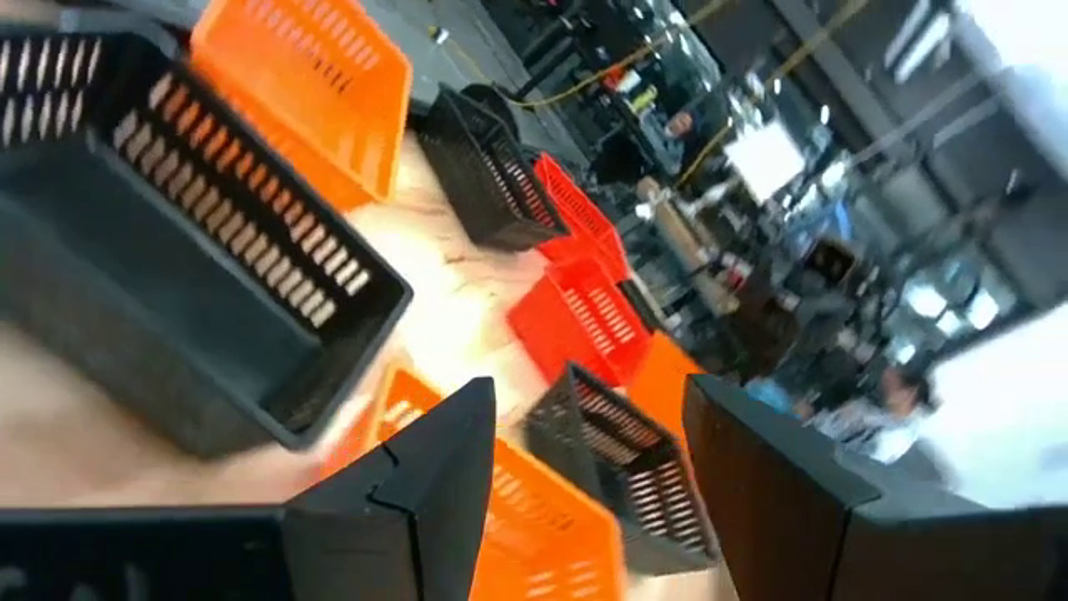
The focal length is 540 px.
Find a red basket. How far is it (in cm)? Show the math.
Position in the image: (573, 319)
Opposite edges: (542, 279), (619, 385)
Apparent span = sqrt((619 - 542)^2 + (385 - 279)^2) = 131 px
Physical span: about 10.2 cm
Distance from the camera = focal length * physical span / apparent span = 540 * 10.2 / 131 = 42.0 cm
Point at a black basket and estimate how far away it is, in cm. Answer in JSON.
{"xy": [191, 276], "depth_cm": 23.2}
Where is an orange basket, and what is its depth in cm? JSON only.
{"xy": [302, 64], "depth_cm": 36.4}
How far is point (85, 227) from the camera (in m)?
0.207
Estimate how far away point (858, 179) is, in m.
3.349
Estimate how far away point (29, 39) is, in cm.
17.8
